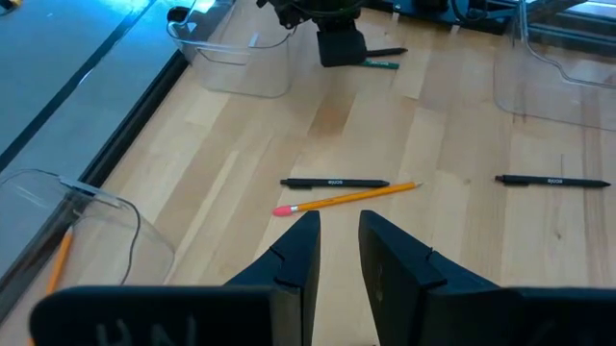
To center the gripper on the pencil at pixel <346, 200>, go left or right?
That's right.
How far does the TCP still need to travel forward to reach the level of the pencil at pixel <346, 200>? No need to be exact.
28 cm in the pointing direction.
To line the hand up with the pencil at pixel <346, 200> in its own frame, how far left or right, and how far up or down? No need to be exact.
You'd move 4 cm to the right and 11 cm down.
